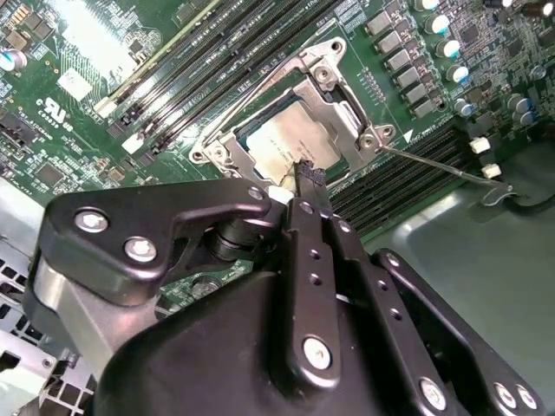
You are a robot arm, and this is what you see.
Prompt: Guess how far the cpu cover seen at (347, 107) is from the lens. A rough figure will do. Tell me briefly.
Response: Looks like 7 inches.

Prompt: Please verify whether the lens is less than 5 inches from the spot at (427, 196). Reply YES or NO.
Response: NO.

Prompt: Relative to the camera, is the spot at (158, 229) nearer than the spot at (70, 22)? Reply YES or NO.
Response: YES.

Prompt: depth of the spot at (35, 392)
A rough figure will do. Tell me briefly.
Response: The depth is 7 inches.

Prompt: At what distance from the camera does the spot at (237, 56) appear? A rough figure will do. Tell me briefly.
Response: Looks like 7 inches.

